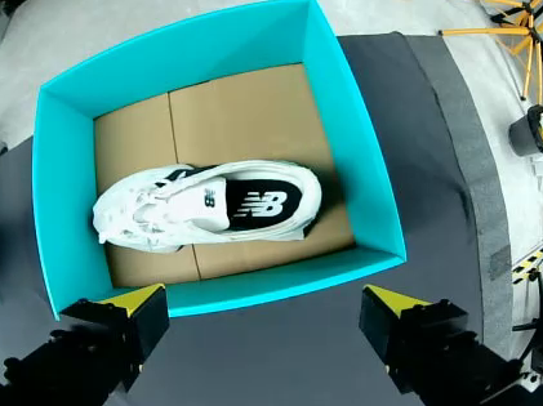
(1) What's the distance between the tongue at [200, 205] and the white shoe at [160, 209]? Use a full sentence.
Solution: A string stretched from the tongue at [200, 205] to the white shoe at [160, 209] would measure 4.8 centimetres.
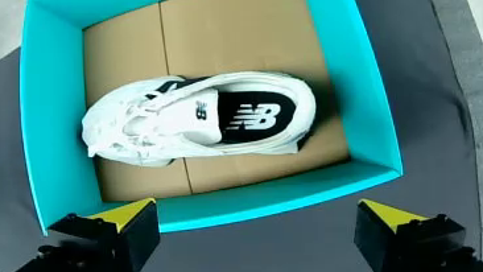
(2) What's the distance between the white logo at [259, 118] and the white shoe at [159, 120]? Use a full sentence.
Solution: A string stretched from the white logo at [259, 118] to the white shoe at [159, 120] would measure 10.8 centimetres.
